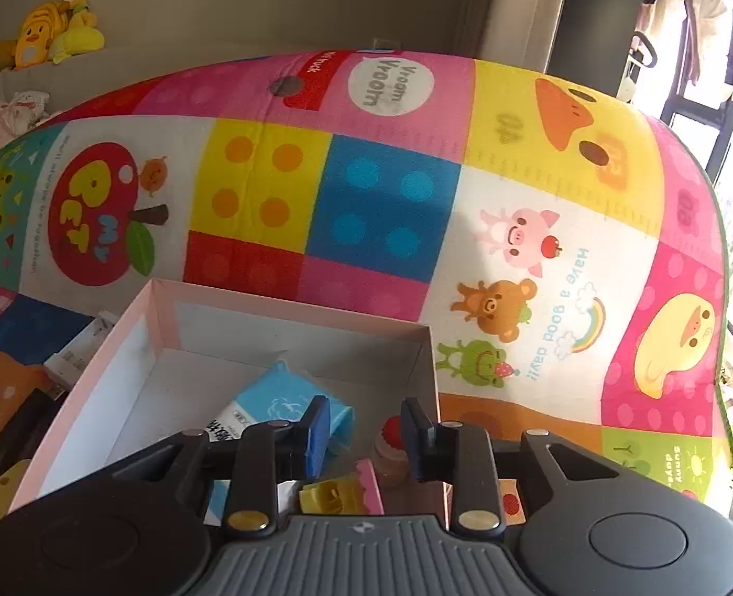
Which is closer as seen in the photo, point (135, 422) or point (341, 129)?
point (135, 422)

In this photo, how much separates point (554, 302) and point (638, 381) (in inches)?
5.97

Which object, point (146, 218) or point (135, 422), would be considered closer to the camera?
point (135, 422)

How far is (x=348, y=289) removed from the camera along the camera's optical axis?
0.305m

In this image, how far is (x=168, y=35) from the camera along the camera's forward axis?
0.879m

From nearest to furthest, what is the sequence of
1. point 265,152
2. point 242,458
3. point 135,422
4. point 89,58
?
point 242,458 → point 135,422 → point 265,152 → point 89,58

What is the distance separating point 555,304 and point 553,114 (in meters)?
0.168

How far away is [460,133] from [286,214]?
0.150 meters

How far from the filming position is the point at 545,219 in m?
0.286

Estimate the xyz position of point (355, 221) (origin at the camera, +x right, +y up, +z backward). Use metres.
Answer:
(-0.008, 0.057, -0.290)

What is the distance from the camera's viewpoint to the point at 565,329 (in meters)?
0.312

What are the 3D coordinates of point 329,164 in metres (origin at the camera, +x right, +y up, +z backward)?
(-0.027, 0.101, -0.283)

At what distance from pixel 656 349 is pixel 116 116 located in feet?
1.910

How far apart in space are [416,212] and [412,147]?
0.051 metres

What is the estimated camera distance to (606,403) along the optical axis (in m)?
0.323

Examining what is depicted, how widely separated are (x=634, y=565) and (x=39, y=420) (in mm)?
319

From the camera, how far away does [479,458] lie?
0.075 metres

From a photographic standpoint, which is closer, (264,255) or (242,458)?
(242,458)

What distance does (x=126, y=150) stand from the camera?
0.281 meters

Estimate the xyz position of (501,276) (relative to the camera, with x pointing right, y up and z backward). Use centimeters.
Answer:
(10.7, 1.8, -29.9)

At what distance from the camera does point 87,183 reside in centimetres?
28.1

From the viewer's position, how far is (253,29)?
0.890m

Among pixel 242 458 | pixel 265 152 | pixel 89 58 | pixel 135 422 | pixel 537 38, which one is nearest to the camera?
pixel 242 458
